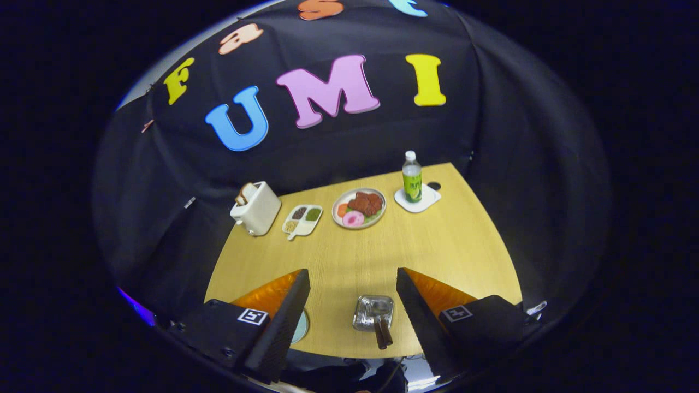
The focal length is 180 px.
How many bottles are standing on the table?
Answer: One bottle
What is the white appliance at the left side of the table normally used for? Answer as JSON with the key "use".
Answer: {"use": "toasting bread"}
how much farther is the spot at (357,147) compared to the spot at (415,218)
A rough figure will do.
Answer: 20 cm
I'd like the distance from the camera to the light wooden table located at (437,245). A rough figure will do.
Answer: 47 cm
What's the straight distance from the spot at (350,251) over to the light wooden table located at (437,245)? A rough figure will do.
Answer: 27 cm
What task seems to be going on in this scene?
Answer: A two-fingered gripper seems to be handling food and tableware items on a table.
Give me the depth of the spot at (350,251). A rough figure will do.
Answer: 54 cm
